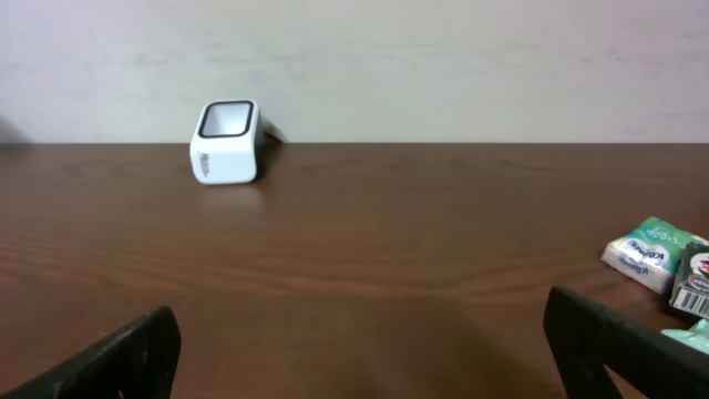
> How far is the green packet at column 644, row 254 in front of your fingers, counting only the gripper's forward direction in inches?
7.7 inches
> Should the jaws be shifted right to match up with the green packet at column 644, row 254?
yes
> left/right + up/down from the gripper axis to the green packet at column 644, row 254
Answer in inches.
right 10.1 inches, then down 4.1 inches
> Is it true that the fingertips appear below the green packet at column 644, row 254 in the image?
yes
